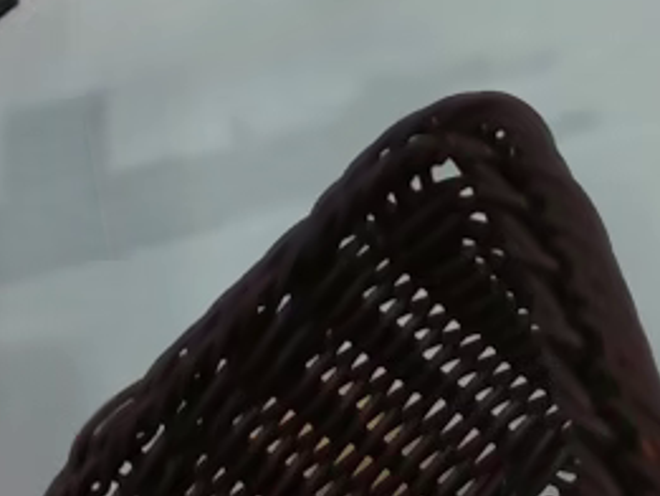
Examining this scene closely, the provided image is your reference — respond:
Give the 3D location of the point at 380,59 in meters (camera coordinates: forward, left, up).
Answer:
(0.741, -0.025, 0.092)

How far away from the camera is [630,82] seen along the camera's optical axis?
681 millimetres

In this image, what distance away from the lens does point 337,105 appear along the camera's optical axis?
2.359ft

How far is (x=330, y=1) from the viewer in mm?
797

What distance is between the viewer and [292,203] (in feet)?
2.18

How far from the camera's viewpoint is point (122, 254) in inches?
26.05

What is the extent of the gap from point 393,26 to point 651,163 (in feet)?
0.60

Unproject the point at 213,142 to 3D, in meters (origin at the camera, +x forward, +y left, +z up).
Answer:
(0.716, 0.054, 0.049)

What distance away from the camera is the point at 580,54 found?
708 millimetres

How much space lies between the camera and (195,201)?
682mm

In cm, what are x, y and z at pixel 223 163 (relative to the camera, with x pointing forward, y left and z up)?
(70.1, 4.8, 3.9)

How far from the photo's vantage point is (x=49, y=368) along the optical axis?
61.3 centimetres

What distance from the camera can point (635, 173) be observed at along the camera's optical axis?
62.9 centimetres

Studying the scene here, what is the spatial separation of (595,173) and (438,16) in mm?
163
